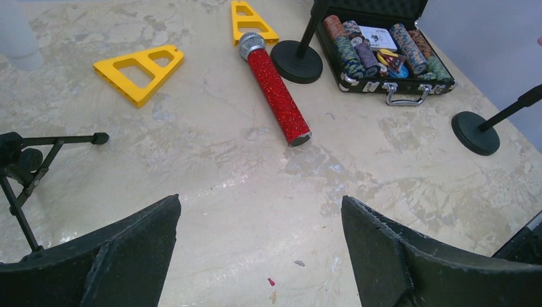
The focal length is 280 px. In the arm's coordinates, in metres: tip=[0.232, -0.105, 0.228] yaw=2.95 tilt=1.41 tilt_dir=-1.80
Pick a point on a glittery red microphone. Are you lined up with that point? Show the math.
Glittery red microphone: at (294, 127)
Going straight down, the gripper lands at: (221, 271)
Offset right in the picture ≈ 0.088 m
Offset up in the picture ≈ 0.207 m
Picture right, in the arm's axes = (cos(yaw), sin(yaw)) = (cos(2.95), sin(2.95)) = (-0.982, 0.190)
Picture up, in the arm's axes = (-sin(yaw), cos(yaw)) = (-0.190, -0.982)
Move = offset right × picture right + offset up × picture up = 0.088 × (-0.982, 0.190) + 0.207 × (-0.190, -0.982) = (-0.126, -0.187) m
New position = tip + move = (0.232, -0.105) + (-0.126, -0.187) = (0.106, -0.292) m
Distance to move = √((-0.126)² + (-0.187)²) = 0.225 m
Lined up (within 0.02 m)? 0.225 ≥ 0.02, so no
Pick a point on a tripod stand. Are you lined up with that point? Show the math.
Tripod stand: at (23, 164)
Going straight down, the gripper lands at: (221, 271)
Offset right in the picture ≈ -0.197 m
Offset up in the picture ≈ 0.069 m
Picture right, in the arm's axes = (cos(yaw), sin(yaw)) = (cos(2.95), sin(2.95)) = (-0.982, 0.190)
Picture up, in the arm's axes = (-sin(yaw), cos(yaw)) = (-0.190, -0.982)
Move = offset right × picture right + offset up × picture up = -0.197 × (-0.982, 0.190) + 0.069 × (-0.190, -0.982) = (0.180, -0.105) m
New position = tip + move = (0.232, -0.105) + (0.180, -0.105) = (0.412, -0.210) m
Distance to move = √(0.180² + (-0.105)²) = 0.208 m
Lined up (within 0.02 m)? 0.208 ≥ 0.02, so no
